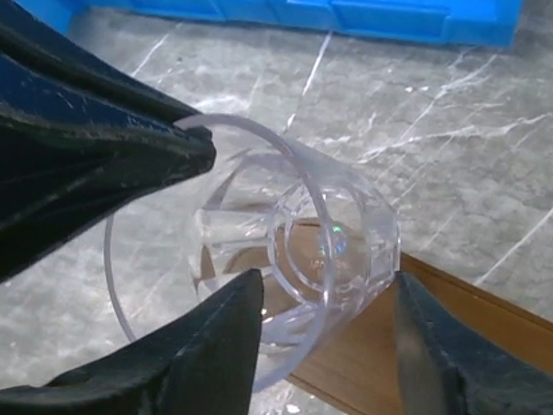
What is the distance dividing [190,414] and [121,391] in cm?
1.9

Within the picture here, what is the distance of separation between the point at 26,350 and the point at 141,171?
0.305m

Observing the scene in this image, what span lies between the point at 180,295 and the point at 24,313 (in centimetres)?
12.4

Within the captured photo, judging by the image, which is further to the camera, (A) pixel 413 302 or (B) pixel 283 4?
(B) pixel 283 4

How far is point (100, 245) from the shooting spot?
1.327ft

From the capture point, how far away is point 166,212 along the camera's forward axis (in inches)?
15.52

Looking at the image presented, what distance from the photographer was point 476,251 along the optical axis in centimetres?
32.8

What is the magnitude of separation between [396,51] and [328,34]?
0.168ft

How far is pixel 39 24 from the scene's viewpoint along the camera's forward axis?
0.443 feet

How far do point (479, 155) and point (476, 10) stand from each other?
3.61 inches

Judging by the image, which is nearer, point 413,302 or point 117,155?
point 413,302

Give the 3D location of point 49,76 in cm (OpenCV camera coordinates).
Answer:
(-5.2, -3.0, 12.9)

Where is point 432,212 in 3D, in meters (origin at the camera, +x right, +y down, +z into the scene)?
(0.103, 0.003, 0.340)

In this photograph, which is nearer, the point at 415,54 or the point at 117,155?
the point at 117,155

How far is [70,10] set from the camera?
438 millimetres

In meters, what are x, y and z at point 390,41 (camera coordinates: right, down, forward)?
(0.081, -0.117, 0.368)

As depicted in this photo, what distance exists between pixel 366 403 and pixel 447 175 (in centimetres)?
15.4

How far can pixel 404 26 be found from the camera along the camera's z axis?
0.328m

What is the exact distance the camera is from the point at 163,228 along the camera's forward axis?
0.393 metres

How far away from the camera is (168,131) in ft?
0.515

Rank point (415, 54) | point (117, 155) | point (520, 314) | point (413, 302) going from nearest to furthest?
point (413, 302) < point (117, 155) < point (520, 314) < point (415, 54)

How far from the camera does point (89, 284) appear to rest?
1.319 ft

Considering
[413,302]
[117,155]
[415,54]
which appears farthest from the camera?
[415,54]
